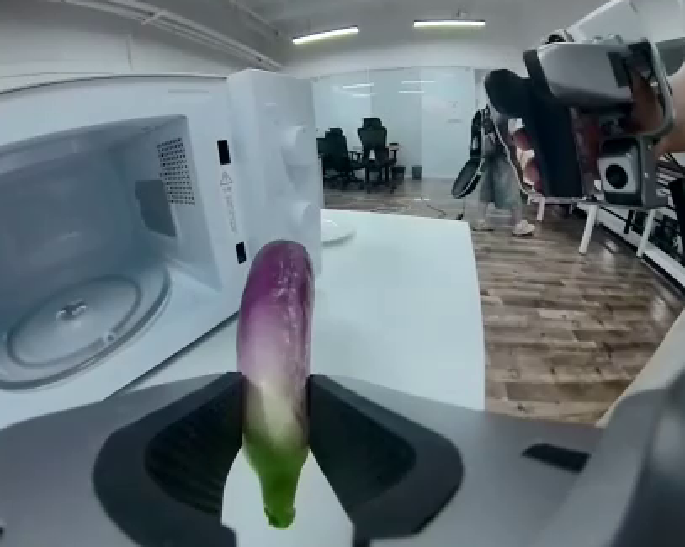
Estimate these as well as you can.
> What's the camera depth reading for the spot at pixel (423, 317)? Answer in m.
0.30 meters
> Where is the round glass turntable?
It is inside the open microwave, on its floor.
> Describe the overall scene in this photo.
A gripper holds a purple eggplant with a green end above a white table, beside an open white microwave. Another hand-held gripper device is at the upper right, with a person partly visible behind it. The room has a wood-look floor, with black office chairs in front of a glass partition in the background.
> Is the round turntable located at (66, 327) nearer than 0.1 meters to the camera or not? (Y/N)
N
